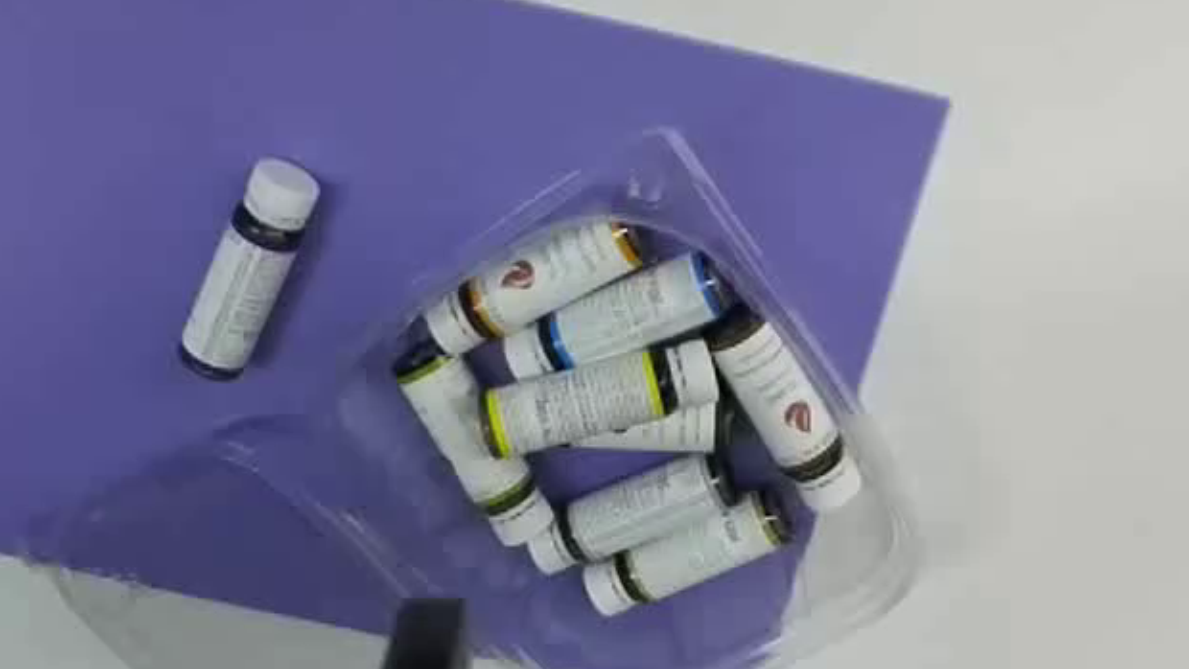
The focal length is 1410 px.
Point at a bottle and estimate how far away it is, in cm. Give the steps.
Location: (279, 200)
Opposite edges: (202, 375), (295, 163)
Size in the image = √((295 - 202)² + (375 - 163)²) = 232 px
True size ≈ 8.3 cm
Depth = focal length × true size / size in the image = 1410 × 8.3 / 232 = 50.4 cm
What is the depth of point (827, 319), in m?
0.494
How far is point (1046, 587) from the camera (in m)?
0.550
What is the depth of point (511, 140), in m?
0.468
